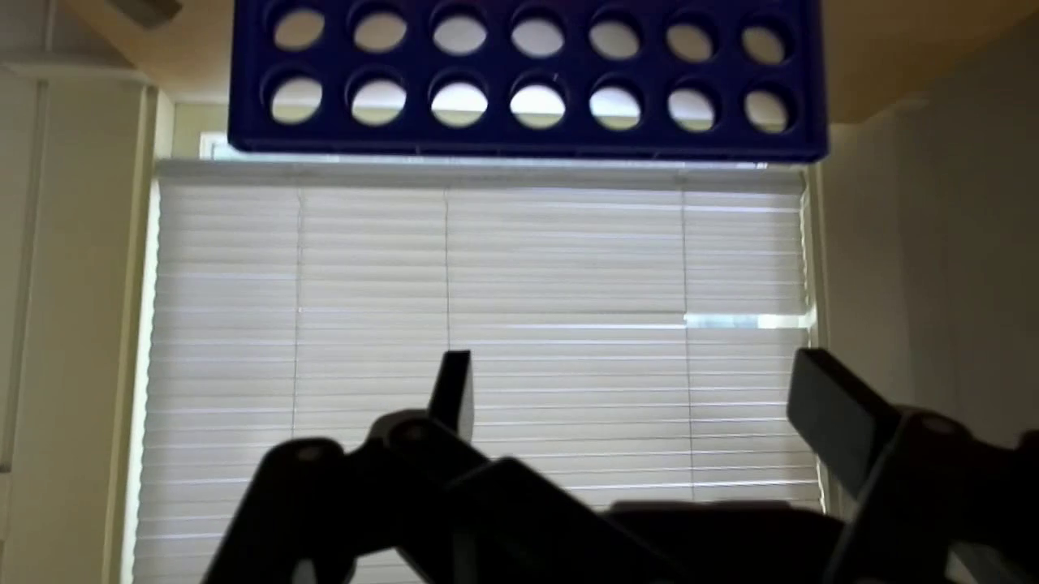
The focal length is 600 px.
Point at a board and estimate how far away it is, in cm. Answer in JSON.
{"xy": [528, 141], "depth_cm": 25.3}
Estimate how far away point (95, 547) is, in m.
0.695
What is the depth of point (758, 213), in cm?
85.0
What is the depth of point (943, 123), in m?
0.819
